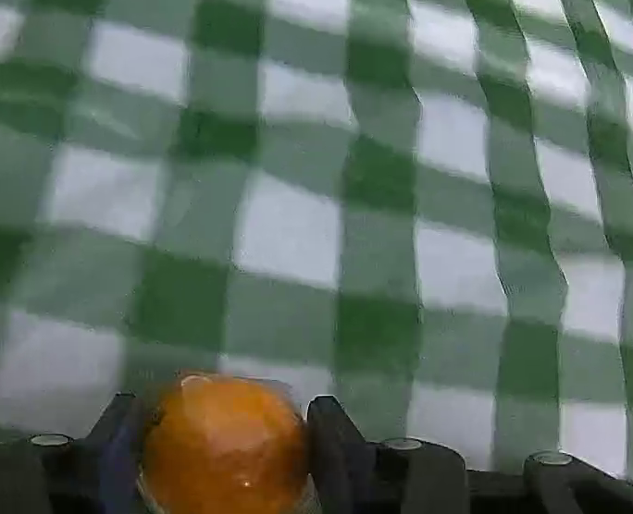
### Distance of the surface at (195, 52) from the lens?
Roughly 23.6cm from the viewpoint.

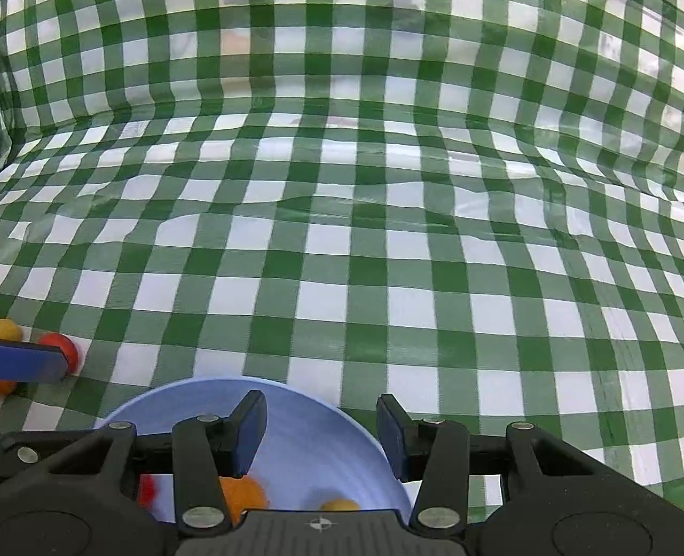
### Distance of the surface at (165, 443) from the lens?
Roughly 8.2cm from the viewpoint.

